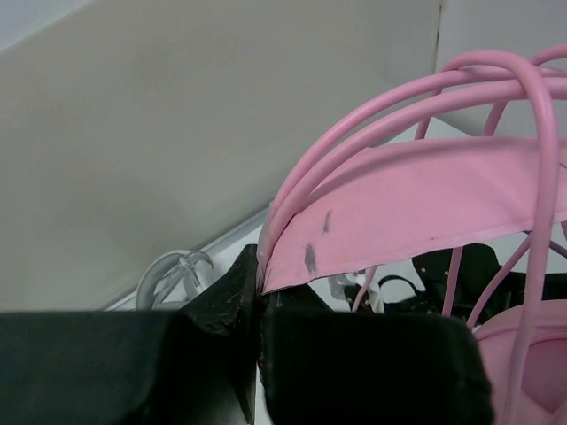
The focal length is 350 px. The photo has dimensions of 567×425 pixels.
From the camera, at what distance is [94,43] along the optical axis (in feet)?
1.510

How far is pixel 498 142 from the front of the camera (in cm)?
9.7

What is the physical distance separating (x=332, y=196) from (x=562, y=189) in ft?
0.197

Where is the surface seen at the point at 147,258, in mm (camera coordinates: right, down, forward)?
(-298, 93, 760)

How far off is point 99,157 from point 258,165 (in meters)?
0.315

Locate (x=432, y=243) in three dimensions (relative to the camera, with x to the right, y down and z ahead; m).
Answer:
(0.037, 0.007, 0.085)

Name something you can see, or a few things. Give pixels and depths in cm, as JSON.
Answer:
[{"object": "whitish headset", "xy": [173, 275], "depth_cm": 69.4}, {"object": "headband", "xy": [399, 213], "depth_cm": 9.1}]

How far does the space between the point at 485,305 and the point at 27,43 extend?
0.592 meters

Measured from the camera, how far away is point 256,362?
51 millimetres

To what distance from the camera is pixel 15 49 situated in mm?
423

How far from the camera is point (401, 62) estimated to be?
78.7 centimetres

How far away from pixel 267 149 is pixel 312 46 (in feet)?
0.718

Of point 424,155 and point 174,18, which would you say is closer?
point 424,155

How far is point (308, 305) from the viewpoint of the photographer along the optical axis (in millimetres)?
83

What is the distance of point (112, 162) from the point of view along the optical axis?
1.897 feet

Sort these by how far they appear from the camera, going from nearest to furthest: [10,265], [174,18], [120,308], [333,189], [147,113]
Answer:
[333,189] → [174,18] → [147,113] → [10,265] → [120,308]

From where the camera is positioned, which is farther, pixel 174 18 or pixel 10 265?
pixel 10 265

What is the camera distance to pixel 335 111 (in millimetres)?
778
